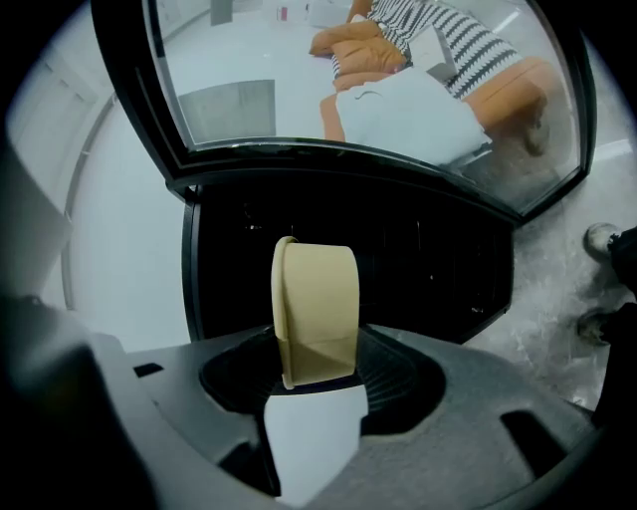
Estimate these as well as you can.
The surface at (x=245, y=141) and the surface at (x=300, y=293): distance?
Around 0.178 m
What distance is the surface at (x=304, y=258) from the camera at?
Around 0.089 m
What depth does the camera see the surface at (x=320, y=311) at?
Around 0.083 m
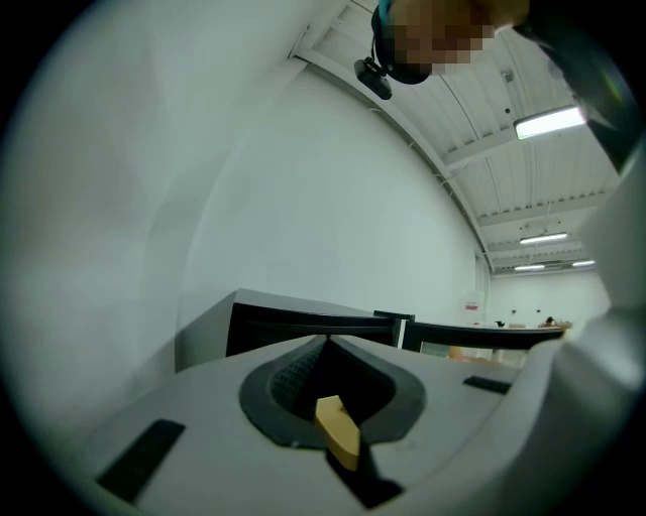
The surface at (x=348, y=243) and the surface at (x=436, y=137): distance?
Around 1.913 m
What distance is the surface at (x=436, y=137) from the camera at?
Around 1.278 m
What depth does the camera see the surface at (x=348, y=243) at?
Around 0.726 m
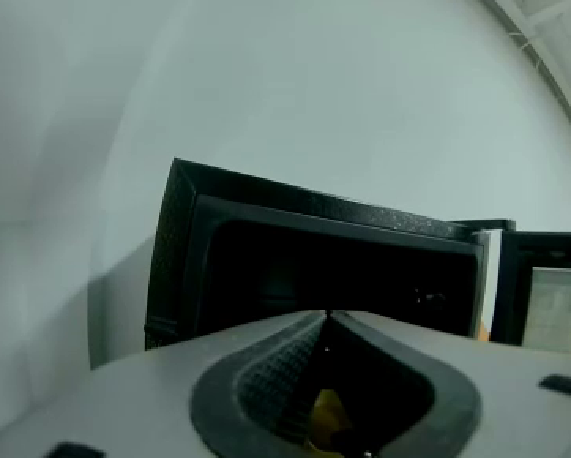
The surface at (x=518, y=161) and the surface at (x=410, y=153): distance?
Around 0.911 m
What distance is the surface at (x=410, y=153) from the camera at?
Around 0.629 m
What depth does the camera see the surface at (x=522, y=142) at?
Around 0.918 m
